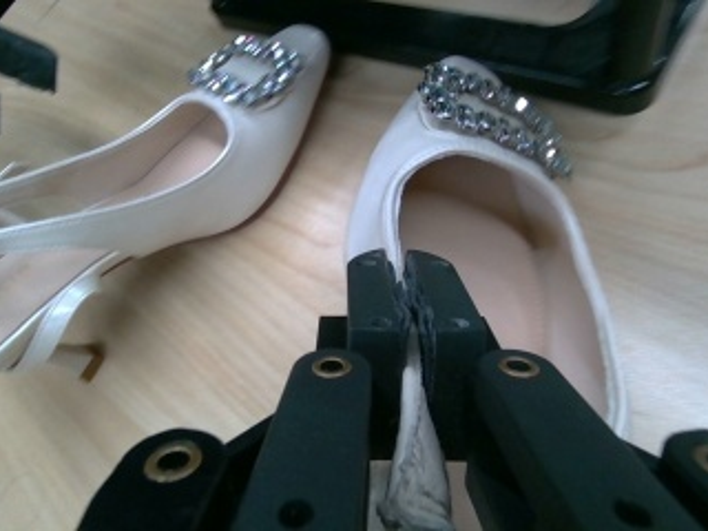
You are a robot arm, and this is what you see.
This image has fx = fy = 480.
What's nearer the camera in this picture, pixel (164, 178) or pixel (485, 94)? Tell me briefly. Going with pixel (485, 94).
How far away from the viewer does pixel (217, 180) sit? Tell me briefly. 21.0cm.
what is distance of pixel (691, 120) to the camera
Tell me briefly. Roughly 18.1cm from the viewpoint.
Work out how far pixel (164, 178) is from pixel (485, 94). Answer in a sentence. It's about 17.5cm.
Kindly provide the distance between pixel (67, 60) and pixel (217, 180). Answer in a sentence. That's roughly 27.4cm.
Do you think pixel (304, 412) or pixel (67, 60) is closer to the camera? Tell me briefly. pixel (304, 412)
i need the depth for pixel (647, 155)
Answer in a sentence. It's 18.2cm away.
